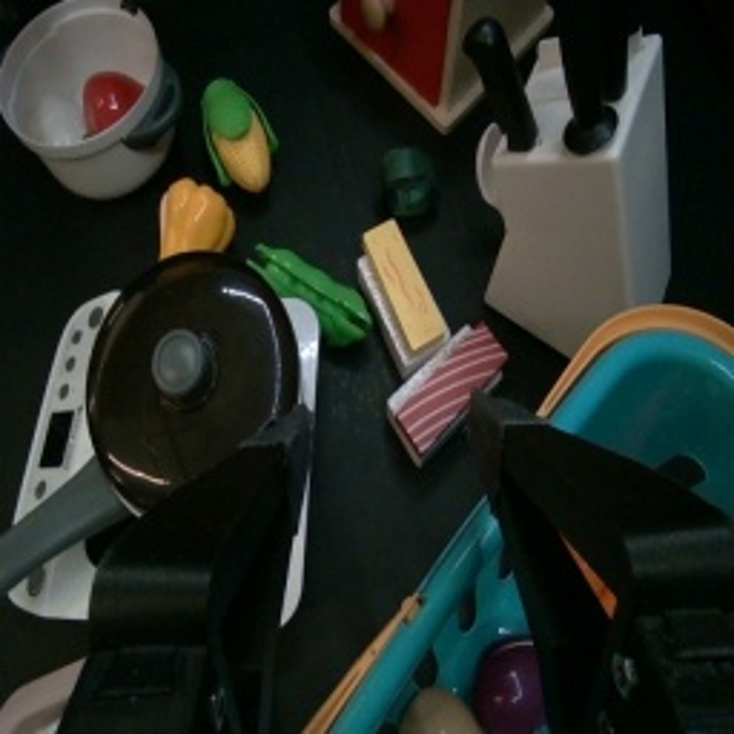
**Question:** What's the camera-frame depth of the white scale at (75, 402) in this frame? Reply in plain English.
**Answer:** The distance from the camera to the white scale at (75, 402) is 278 mm.

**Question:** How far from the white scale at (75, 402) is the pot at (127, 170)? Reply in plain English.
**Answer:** Measured in 3D, the distance from the pot at (127, 170) to the white scale at (75, 402) is 140 mm.

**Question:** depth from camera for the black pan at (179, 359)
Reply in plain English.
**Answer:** The z-distance from the camera to the black pan at (179, 359) is 217 mm.

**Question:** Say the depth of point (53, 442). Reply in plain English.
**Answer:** Seen from the camera, point (53, 442) lies at a depth of 271 mm.

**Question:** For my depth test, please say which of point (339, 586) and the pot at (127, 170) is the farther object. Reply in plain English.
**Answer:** In terms of distance to the camera, between point (339, 586) and the pot at (127, 170) the larger belongs to the pot at (127, 170).

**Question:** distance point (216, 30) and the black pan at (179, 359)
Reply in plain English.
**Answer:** Between point (216, 30) and the black pan at (179, 359), the distance is 309 mm.

